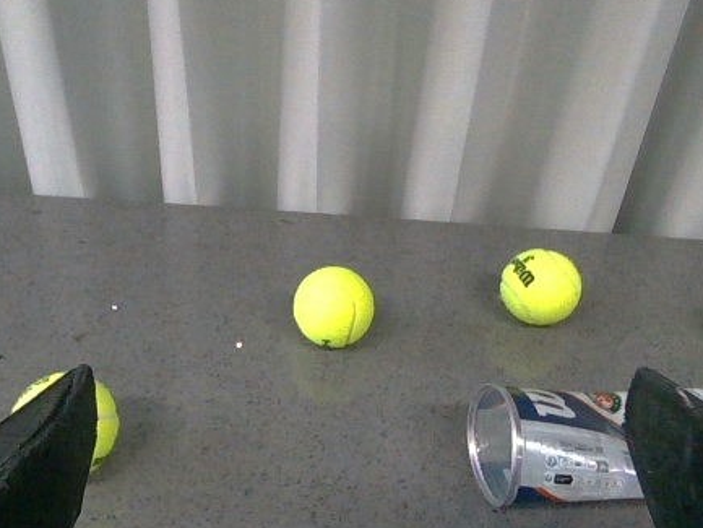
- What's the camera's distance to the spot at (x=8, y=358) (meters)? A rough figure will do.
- 0.50 m
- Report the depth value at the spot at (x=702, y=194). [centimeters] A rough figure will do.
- 76 cm
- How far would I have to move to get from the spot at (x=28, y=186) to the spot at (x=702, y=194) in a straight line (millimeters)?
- 792 mm
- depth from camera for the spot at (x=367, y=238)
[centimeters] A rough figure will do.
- 73 cm
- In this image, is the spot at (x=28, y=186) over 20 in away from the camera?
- Yes
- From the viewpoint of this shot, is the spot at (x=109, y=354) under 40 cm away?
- No
